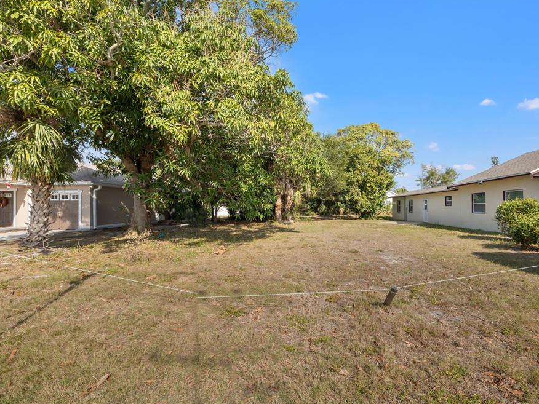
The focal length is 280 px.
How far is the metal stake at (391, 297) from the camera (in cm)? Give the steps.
Opposite edges: (396, 286), (384, 305)
Physical size: about 32.1 cm
Apparent size = sqrt((396 - 384)^2 + (305 - 286)^2) = 22 px
Distance from the camera = focal length * physical size / apparent size = 280 * 32.1 / 22 = 408.5 cm
